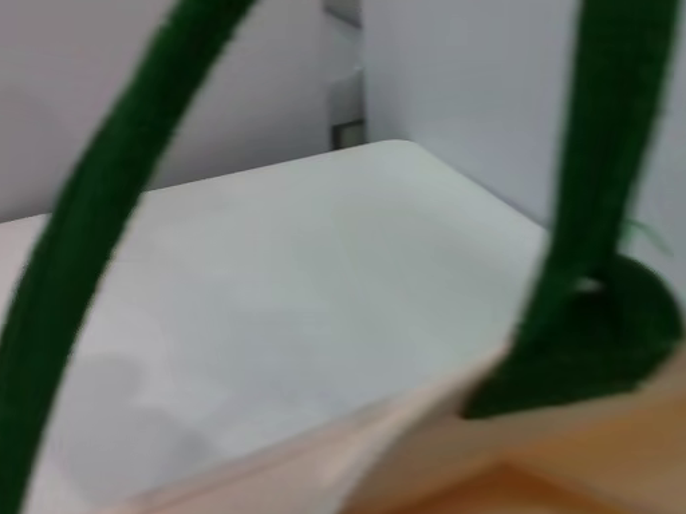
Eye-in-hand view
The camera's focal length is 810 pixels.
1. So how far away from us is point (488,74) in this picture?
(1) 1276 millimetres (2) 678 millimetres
2
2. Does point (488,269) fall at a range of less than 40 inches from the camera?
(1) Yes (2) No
1
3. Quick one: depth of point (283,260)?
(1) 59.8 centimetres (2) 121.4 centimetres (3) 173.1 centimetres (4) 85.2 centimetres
1
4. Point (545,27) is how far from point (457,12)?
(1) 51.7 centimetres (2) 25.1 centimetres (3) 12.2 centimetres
3
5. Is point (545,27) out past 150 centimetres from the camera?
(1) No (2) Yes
1
